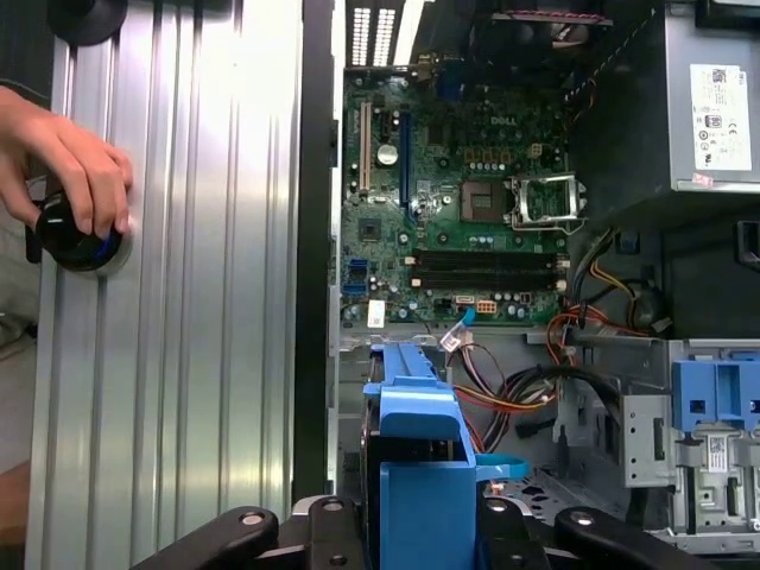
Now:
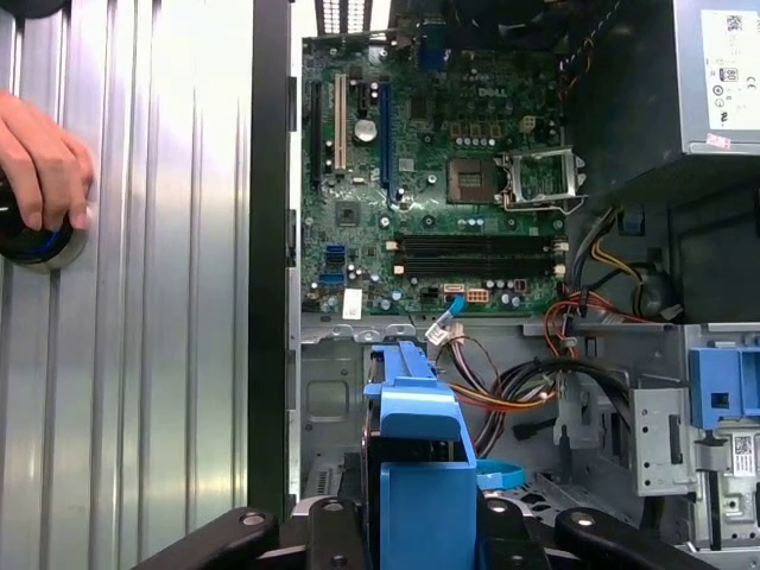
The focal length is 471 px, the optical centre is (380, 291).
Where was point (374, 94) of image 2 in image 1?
[396, 121]
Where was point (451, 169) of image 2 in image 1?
[465, 191]
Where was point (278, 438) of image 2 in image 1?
[319, 432]
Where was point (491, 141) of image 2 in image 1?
[501, 166]
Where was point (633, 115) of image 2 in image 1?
[630, 151]
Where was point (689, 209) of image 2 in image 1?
[680, 232]
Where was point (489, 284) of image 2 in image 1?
[497, 296]
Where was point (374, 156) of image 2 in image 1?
[395, 177]
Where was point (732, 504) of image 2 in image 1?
[706, 495]
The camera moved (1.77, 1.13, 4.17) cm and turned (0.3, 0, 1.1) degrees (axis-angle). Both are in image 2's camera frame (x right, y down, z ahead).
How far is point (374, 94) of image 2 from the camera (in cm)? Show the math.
In image 1: (396, 121)
Lens distortion: small
With the camera's turn undone = (396, 121) rotated by (-0.3, 0, -1.1) degrees = (393, 124)
Disparity in y = 124 - 94 = 30 px
Pixels from centre = 124 - 291 = -167 px
Depth = (focal length · move down - pixels from centre · move ahead) / disparity = (471 · 1.13 - (-167) · 4.17) / 30 = (532.23 - (-696.39)) / 30 = 1228.62 / 30 = 41.0 cm
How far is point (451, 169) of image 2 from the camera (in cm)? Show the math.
In image 1: (465, 191)
Lens distortion: small
With the camera's turn undone = (465, 191) rotated by (-0.3, 0, -1.1) degrees = (463, 192)
Disparity in y = 192 - 169 = 23 px
Pixels from centre = 192 - 291 = -99 px
Depth = (focal length · move down - pixels from centre · move ahead) / disparity = (471 · 1.13 - (-99) · 4.17) / 23 = (532.23 - (-412.83)) / 23 = 945.06 / 23 = 41.1 cm
